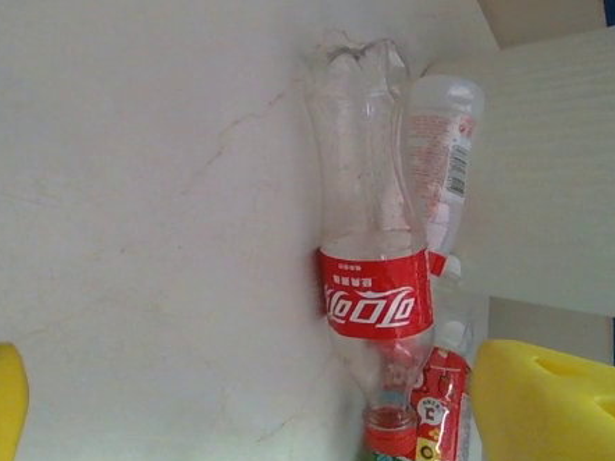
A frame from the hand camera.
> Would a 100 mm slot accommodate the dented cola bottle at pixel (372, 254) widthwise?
yes
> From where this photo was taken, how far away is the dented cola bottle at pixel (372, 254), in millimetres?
295 mm
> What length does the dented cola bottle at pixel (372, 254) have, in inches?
9.4 in
